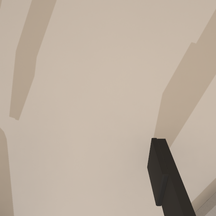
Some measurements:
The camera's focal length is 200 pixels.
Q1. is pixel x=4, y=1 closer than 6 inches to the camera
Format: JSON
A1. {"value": true}

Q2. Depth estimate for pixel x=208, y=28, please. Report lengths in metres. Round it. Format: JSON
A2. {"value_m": 0.09}

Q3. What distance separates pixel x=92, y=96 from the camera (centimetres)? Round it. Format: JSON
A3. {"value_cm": 10}

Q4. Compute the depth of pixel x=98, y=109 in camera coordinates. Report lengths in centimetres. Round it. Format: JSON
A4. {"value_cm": 10}

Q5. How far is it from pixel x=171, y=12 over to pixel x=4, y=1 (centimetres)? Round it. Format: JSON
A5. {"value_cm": 9}

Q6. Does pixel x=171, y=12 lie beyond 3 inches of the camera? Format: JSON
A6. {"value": true}

